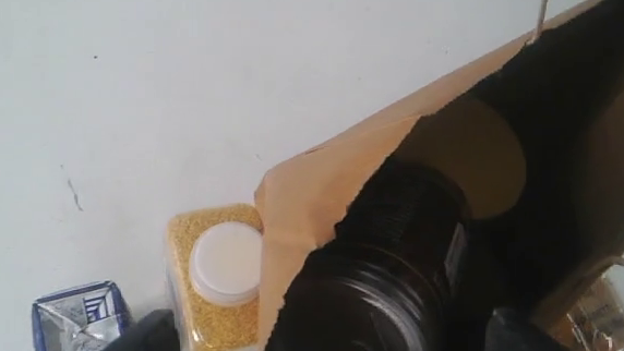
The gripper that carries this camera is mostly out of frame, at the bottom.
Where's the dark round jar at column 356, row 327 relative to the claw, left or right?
right
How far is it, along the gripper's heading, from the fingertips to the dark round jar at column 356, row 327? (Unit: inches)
3.6
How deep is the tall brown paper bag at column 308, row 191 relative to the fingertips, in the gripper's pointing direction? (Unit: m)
0.113
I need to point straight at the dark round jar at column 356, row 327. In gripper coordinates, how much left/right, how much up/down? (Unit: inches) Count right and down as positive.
[0.4, 2.2]
